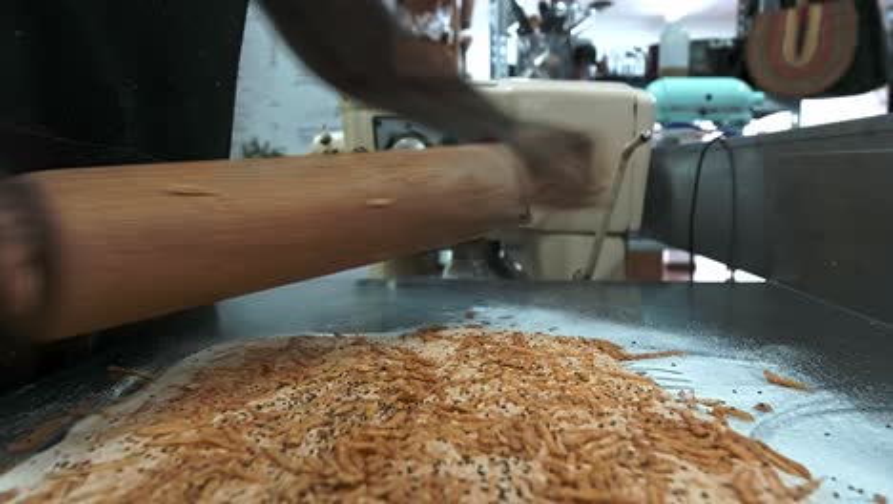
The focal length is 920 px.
**Estimate how far from the lens the wooden rolling pin is. Measure in centimetres. A rough figure will do. Write numbers in words.**
Sixty-two centimetres

**Depth estimate for the white machine, please. Measure in centimetres. A rough figure will do. Write numbers in words.**
One hundred two centimetres

**Tell me the distance from the viewpoint to the spot at pixel (363,207). Measure in centimetres. A rough figure will do. Write numbers in words.**
Sixty-seven centimetres

**dist the wooden rolling pin seen at (254,226) to the white machine seen at (544,226) in centimetres? A rough figure will do. Write numbers in words.**
Forty-seven centimetres

**What's the depth to the spot at pixel (369,184) in centimetres? A rough figure will do. Write numbers in words.**
Sixty-eight centimetres

**Estimate how far from the lens the spot at pixel (21,14) is. Measure in centimetres. A rough figure will do. Write numbers in words.**
Sixty-five centimetres

